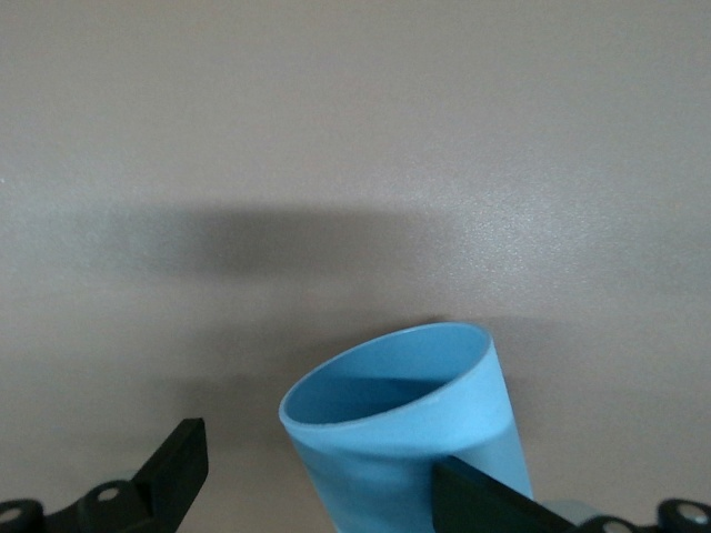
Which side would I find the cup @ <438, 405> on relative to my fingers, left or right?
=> Right.
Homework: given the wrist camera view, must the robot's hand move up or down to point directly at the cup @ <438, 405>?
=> Up.
